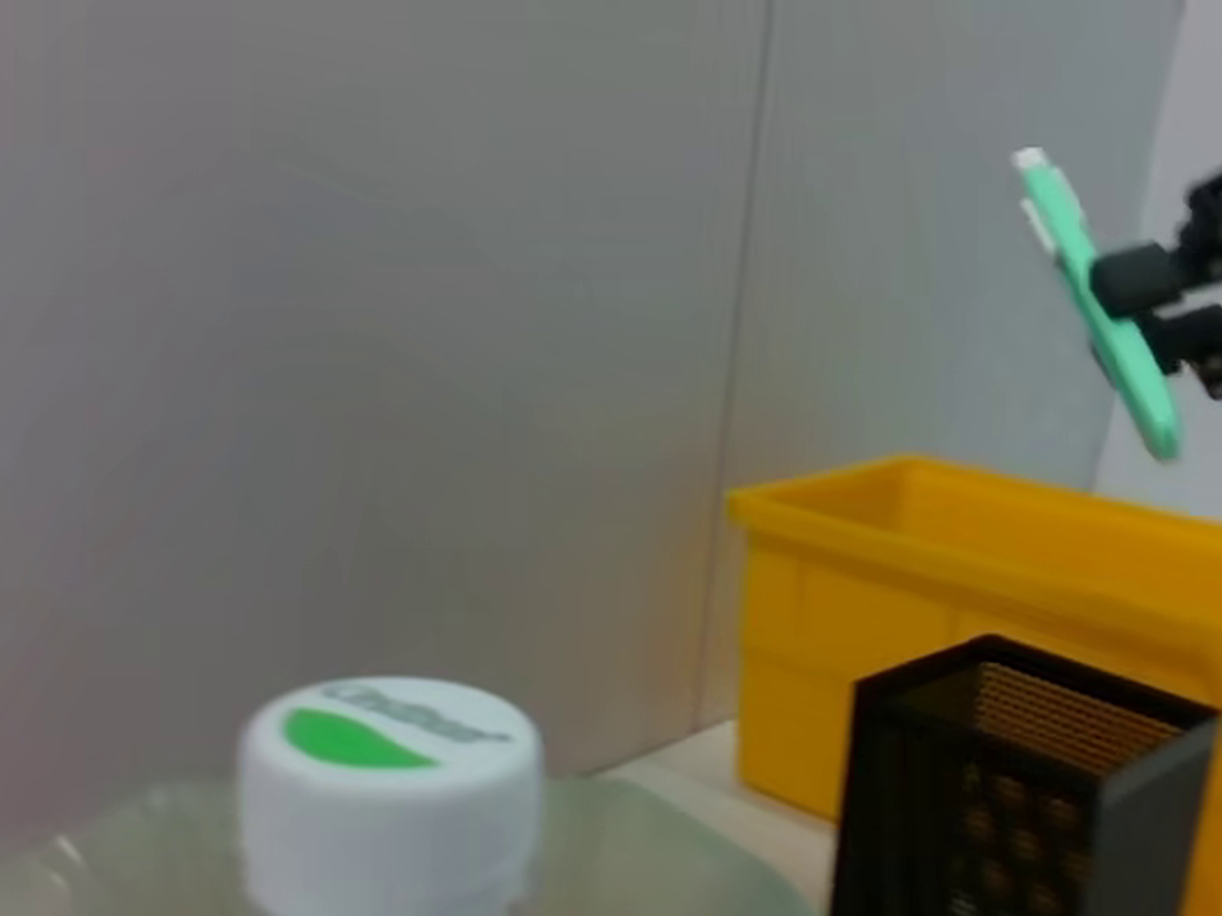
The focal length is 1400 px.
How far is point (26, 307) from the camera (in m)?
0.34
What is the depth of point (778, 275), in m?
0.57
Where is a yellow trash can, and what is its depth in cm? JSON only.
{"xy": [887, 562], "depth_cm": 48.2}
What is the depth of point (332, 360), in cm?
40.8
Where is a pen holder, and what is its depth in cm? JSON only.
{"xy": [1025, 792], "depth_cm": 34.2}
